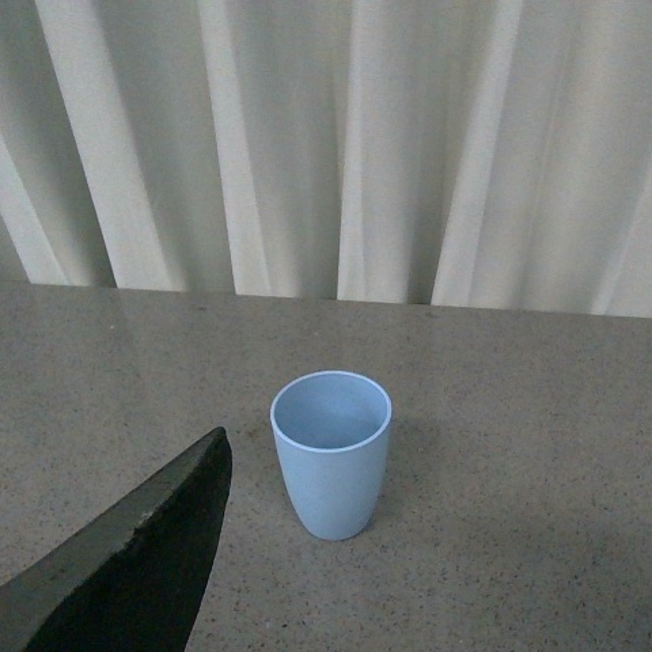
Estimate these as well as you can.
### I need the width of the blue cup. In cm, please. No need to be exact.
Best guess: 7 centimeters.

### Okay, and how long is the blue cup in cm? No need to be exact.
About 12 centimeters, I think.

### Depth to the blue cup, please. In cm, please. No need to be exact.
40 centimeters, roughly.

